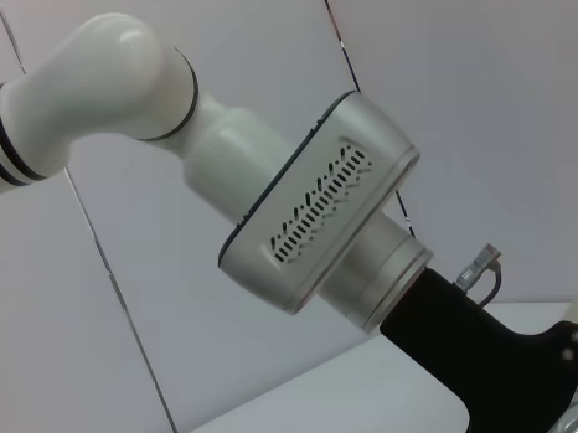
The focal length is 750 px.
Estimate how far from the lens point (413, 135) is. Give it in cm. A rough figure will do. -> 97 centimeters.
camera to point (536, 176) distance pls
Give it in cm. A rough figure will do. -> 80 centimeters.
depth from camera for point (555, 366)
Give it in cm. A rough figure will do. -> 37 centimeters.
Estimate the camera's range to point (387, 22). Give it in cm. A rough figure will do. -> 93 centimeters.
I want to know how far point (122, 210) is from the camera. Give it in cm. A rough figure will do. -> 90 centimeters.
